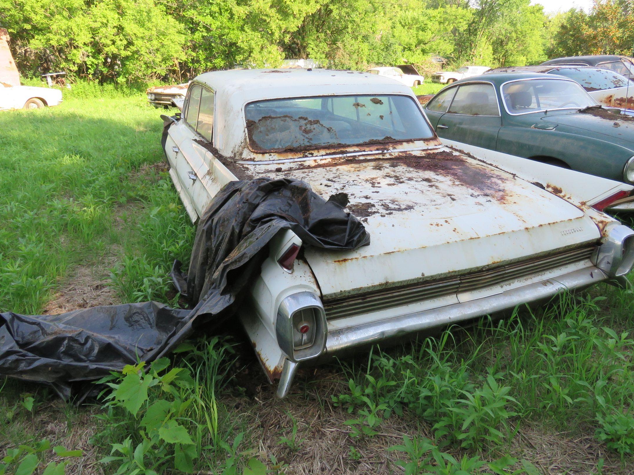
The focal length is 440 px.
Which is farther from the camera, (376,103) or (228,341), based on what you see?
(376,103)

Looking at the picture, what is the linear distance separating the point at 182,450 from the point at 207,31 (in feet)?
65.5

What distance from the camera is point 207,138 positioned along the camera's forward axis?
3.82 m

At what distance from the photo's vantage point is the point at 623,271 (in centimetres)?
257

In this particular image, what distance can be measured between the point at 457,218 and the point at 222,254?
4.19 feet

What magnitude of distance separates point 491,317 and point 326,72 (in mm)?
2746

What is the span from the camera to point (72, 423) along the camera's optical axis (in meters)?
2.13

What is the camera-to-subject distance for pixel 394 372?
231cm

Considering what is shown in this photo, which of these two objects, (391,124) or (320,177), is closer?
(320,177)

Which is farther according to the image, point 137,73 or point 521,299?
point 137,73

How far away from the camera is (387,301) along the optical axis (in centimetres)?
216

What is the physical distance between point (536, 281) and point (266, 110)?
2.19m

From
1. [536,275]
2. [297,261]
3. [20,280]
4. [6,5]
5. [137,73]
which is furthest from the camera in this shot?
[137,73]

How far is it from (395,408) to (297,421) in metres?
0.48

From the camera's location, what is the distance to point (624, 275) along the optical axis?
2602mm

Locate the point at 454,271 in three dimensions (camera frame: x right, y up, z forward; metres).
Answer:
(0.69, -0.17, 2.20)

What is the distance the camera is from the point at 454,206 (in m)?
2.50

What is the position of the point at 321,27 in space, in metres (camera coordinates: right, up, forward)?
(0.23, 9.96, 20.56)

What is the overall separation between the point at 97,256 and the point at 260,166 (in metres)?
1.75

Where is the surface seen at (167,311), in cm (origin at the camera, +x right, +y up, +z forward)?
(-88, -43, 263)

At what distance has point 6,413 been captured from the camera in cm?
215

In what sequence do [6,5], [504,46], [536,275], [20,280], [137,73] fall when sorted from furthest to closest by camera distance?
1. [504,46]
2. [137,73]
3. [6,5]
4. [20,280]
5. [536,275]

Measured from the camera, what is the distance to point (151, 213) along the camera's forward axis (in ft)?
13.5
